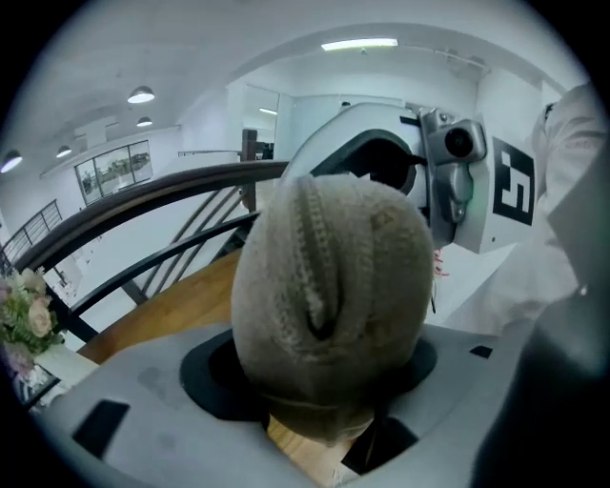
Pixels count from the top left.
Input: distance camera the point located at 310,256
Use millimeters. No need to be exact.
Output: 61 mm
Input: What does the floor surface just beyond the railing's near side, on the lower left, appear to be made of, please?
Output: It looks like wood.
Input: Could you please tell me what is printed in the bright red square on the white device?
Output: The square on the white device is actually black, with a white symbol resembling a 5.
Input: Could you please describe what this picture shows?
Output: A fisheye view shows a rounded beige fabric item in front of a gripper, with a white device, a dark railing and some flowers in a bright indoor space.
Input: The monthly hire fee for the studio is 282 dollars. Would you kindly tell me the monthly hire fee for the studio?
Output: 282 dollars.
